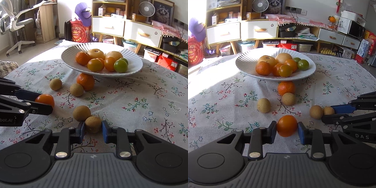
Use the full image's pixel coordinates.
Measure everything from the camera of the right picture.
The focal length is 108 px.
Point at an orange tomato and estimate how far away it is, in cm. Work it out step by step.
Location: (287, 125)
Edges: (287, 115), (287, 137)
Size in the image = 137 - 115 = 22 px
Physical size: about 3.0 cm
Distance = focal length * physical size / size in the image = 108 * 3.0 / 22 = 14.7 cm
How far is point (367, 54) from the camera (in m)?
1.427
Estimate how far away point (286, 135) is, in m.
0.140
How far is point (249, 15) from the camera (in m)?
0.753
